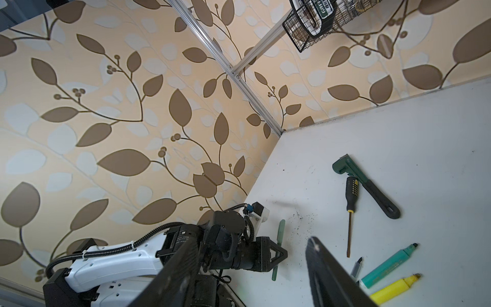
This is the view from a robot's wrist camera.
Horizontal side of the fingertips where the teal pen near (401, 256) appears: right
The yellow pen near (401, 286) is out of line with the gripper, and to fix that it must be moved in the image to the left.
